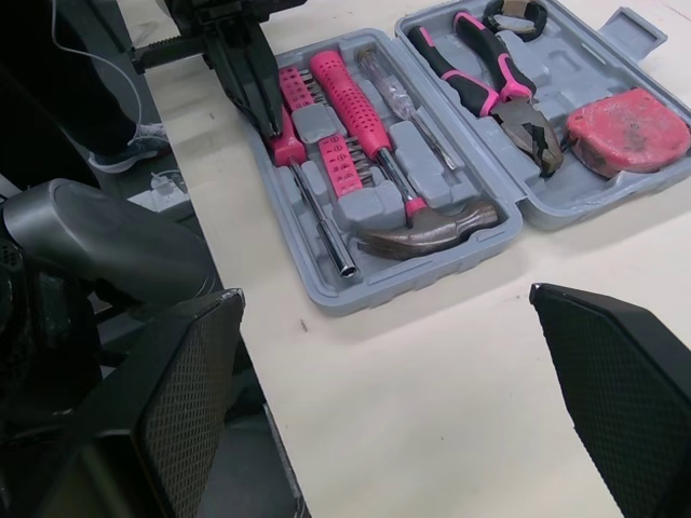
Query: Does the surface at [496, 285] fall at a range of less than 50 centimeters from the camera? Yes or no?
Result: yes
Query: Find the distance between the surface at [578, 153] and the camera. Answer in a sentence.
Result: The distance from the camera to the surface at [578, 153] is 25.2 centimeters.
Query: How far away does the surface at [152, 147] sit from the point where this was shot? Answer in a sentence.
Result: In this image, the depth of the surface at [152, 147] is roughly 127.1 centimeters.
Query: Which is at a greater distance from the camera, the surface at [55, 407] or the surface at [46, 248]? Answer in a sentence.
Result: Seen from the camera, of the surface at [55, 407] and the surface at [46, 248] the further one is the surface at [46, 248].
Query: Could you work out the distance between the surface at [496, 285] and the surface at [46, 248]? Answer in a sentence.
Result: The vector from the surface at [496, 285] to the surface at [46, 248] has a length of 32.8 centimeters.
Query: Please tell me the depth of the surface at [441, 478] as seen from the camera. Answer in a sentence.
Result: The surface at [441, 478] lies at roughly 18.5 centimeters from the camera.
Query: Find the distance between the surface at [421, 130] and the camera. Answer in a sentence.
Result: Measured from the camera, the surface at [421, 130] is 26.2 centimeters away.
